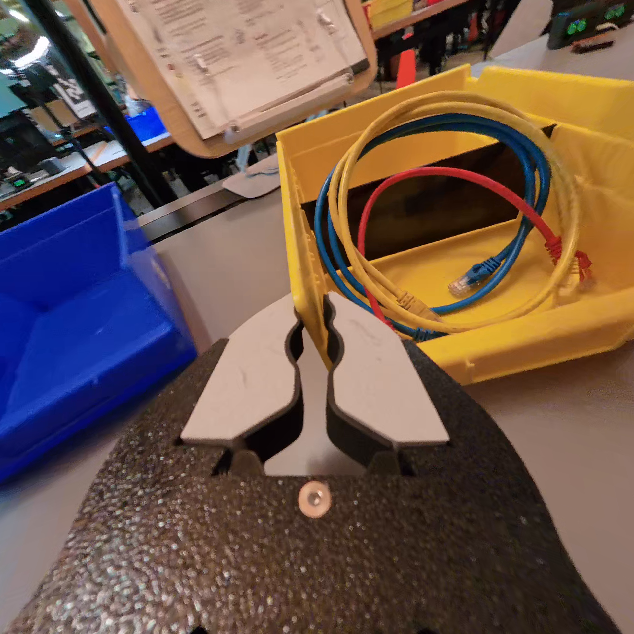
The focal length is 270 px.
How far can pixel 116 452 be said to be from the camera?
0.060 metres

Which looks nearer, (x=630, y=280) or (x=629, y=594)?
(x=629, y=594)

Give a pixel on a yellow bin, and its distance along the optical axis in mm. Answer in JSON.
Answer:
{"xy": [514, 346], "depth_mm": 124}

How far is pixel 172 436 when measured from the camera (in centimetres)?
6.3

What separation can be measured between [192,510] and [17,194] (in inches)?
73.89

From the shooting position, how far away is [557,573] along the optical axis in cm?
4.4

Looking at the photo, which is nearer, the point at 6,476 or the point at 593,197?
the point at 593,197

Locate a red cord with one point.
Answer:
(446, 170)

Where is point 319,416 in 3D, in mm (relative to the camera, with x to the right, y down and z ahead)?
(2, 67, 179)

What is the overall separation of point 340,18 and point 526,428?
1.828 feet

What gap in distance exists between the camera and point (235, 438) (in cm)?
6.3

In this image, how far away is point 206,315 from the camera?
283 millimetres

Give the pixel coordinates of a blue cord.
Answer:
[535, 164]

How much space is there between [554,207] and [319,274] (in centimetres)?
18.6

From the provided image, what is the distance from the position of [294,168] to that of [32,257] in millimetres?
357

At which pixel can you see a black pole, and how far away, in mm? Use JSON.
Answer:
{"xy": [103, 103], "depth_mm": 596}

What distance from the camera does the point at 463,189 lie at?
0.708 feet

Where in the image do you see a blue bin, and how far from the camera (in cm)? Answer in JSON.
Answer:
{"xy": [68, 343], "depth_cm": 31.2}

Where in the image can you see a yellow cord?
(446,99)

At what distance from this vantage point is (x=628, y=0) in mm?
545

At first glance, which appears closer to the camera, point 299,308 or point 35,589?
point 299,308

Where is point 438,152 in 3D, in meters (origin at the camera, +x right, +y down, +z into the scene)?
(0.142, -0.192, 0.310)

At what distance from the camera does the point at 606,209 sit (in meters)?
0.170
